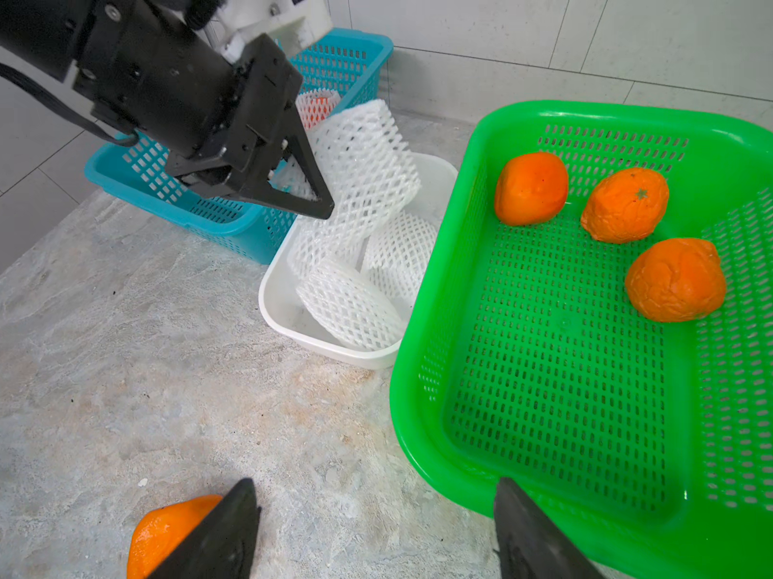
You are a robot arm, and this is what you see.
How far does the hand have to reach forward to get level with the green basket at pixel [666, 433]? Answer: About 14.1 cm.
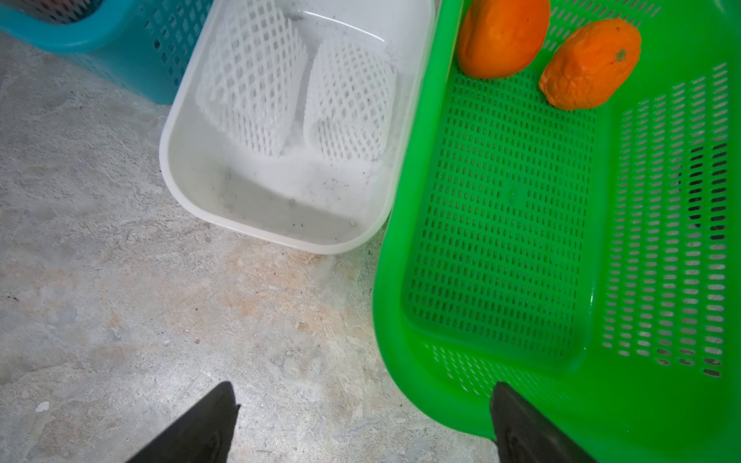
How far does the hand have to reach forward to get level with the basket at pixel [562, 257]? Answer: About 17.2 cm.
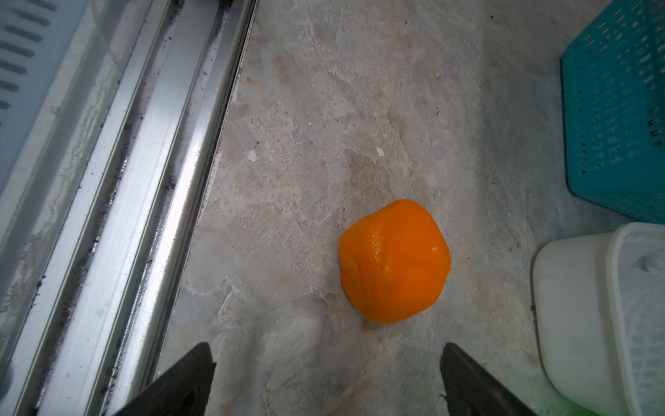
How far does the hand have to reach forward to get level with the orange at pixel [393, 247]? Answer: About 5.6 cm.
